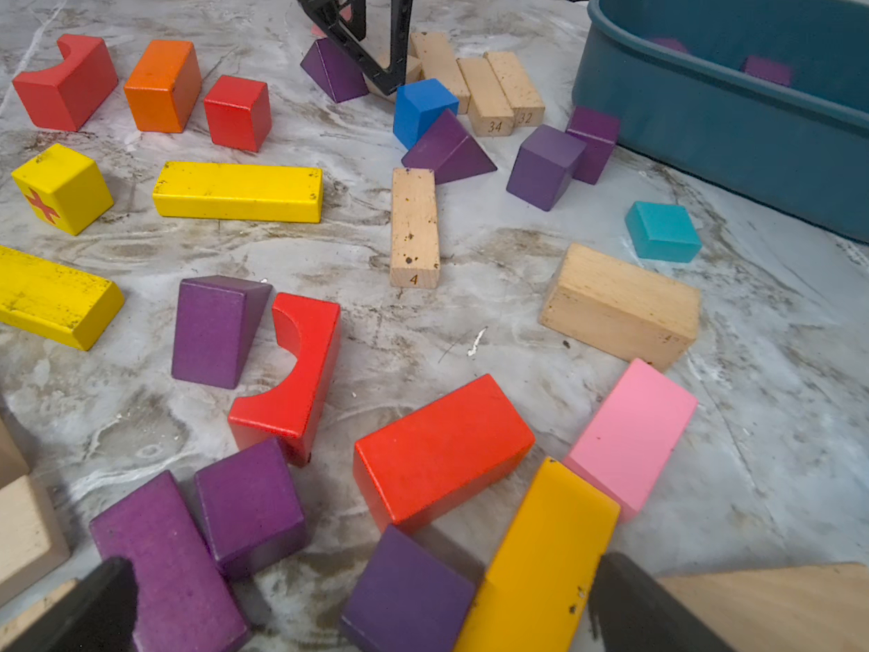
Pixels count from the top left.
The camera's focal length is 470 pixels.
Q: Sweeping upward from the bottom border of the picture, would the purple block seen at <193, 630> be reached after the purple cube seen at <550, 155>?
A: no
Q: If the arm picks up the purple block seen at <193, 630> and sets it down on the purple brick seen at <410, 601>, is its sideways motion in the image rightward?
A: yes
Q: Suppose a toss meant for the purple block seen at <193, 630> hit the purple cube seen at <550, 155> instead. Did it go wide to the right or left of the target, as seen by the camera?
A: right
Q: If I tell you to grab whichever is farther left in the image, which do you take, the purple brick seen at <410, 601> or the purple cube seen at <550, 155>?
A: the purple brick
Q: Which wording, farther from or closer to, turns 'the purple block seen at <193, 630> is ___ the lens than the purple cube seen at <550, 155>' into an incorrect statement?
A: farther from
